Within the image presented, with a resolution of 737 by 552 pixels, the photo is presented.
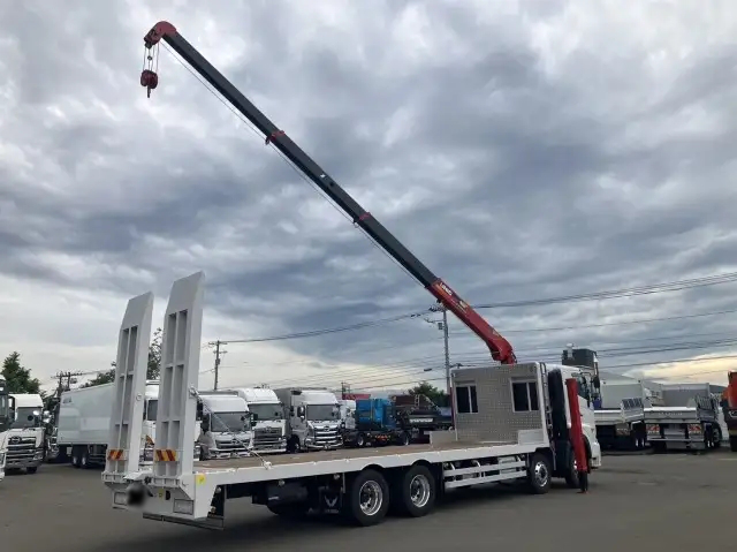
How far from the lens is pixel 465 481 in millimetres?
12367

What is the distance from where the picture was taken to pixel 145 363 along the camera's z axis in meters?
9.36

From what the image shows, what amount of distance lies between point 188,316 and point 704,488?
42.4 feet

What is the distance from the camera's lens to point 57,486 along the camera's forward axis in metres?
20.1

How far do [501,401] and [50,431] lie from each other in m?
35.6

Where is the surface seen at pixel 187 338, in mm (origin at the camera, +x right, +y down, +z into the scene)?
(-2411, 827, 8562)

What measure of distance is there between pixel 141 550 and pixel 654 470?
53.0 ft

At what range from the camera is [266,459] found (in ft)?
34.4

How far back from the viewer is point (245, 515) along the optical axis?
493 inches

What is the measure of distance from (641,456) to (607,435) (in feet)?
11.4

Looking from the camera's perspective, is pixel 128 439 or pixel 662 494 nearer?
pixel 128 439

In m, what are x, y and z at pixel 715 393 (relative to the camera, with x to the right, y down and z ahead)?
(22.57, 7.64, 41.88)

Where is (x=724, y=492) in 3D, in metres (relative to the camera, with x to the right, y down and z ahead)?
(7.85, 4.77, 14.19)

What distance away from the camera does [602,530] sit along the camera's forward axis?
382 inches

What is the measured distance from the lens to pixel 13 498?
55.3 feet

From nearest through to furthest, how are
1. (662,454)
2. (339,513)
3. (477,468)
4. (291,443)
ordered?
1. (339,513)
2. (477,468)
3. (662,454)
4. (291,443)

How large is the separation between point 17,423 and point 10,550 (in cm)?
1909

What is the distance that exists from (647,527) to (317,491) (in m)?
5.17

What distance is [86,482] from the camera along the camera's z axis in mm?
21625

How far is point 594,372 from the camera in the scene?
55.7 ft

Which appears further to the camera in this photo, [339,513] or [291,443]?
[291,443]

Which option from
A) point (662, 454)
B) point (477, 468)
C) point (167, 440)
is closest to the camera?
point (167, 440)

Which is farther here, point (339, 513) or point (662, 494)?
point (662, 494)
